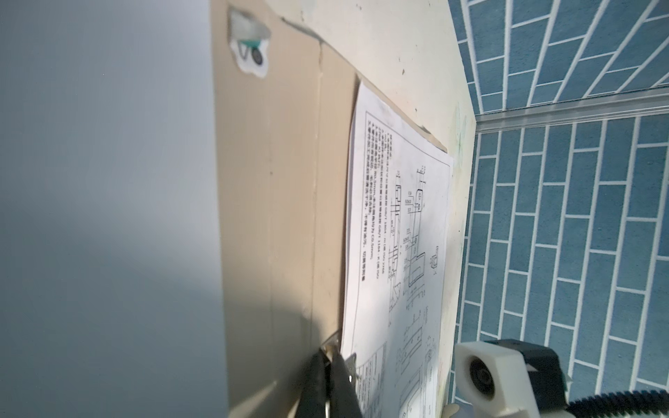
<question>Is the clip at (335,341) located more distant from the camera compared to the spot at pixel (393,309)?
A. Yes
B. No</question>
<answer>B</answer>
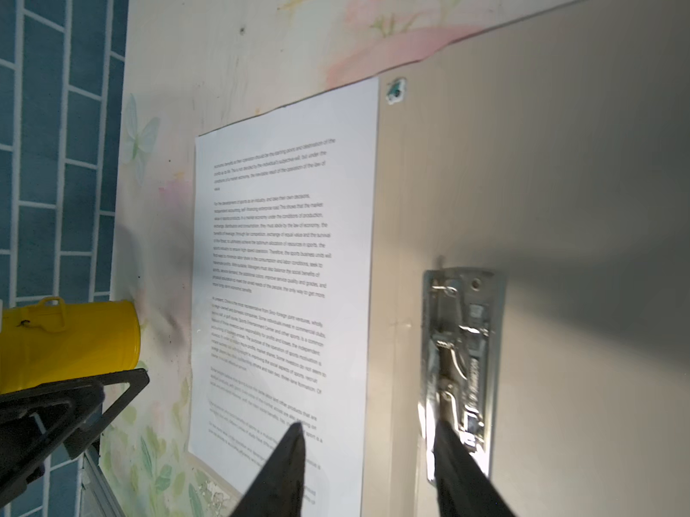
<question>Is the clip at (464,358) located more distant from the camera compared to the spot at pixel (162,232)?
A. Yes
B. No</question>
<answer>B</answer>
